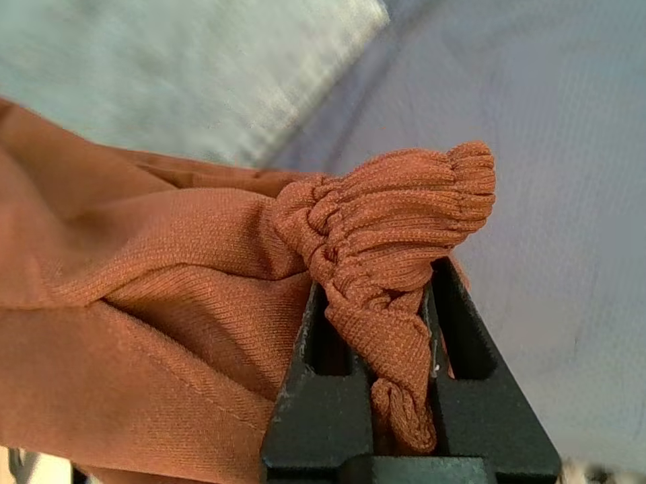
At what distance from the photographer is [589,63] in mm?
334

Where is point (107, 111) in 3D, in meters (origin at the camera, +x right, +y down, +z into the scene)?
(-0.173, -0.104, 0.357)

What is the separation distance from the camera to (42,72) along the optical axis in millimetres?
341

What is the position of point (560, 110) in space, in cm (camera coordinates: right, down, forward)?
(19.2, -10.6, 34.1)

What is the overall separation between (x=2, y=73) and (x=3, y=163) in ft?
0.68

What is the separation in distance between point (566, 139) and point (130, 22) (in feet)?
1.16

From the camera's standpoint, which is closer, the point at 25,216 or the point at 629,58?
the point at 25,216

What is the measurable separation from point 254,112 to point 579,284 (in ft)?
0.96

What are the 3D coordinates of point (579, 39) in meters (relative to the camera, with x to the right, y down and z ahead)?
(0.202, -0.160, 0.332)

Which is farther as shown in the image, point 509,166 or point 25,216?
point 509,166

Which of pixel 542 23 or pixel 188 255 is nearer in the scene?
pixel 188 255

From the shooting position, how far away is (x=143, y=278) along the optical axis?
6.37 inches

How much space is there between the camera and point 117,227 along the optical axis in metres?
0.18

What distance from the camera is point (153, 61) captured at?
35.1 cm

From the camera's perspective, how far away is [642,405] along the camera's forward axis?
11.75 inches

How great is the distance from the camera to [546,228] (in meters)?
0.34

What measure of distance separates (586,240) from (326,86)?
0.24m

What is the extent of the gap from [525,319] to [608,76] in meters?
0.20

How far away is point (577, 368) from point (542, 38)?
256mm

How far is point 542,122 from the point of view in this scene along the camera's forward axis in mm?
344

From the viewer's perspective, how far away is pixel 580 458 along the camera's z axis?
316 mm
